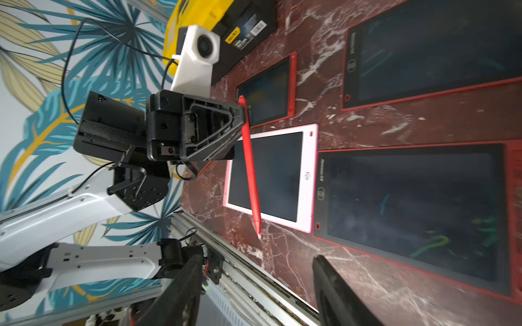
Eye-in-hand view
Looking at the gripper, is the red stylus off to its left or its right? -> Left.
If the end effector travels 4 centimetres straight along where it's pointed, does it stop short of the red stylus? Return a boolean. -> True
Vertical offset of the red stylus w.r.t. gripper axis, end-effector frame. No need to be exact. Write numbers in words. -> Four centimetres up.
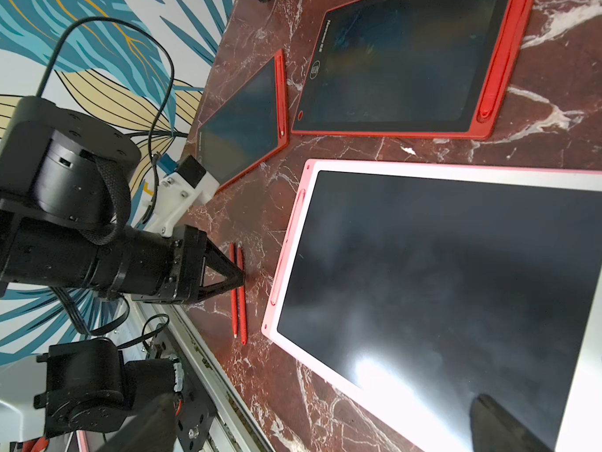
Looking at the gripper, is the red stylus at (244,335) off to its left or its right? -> Left.
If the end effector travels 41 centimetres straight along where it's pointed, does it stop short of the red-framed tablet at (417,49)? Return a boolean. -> False
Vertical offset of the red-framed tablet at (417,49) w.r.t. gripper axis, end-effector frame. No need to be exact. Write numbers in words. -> Eleven centimetres up.
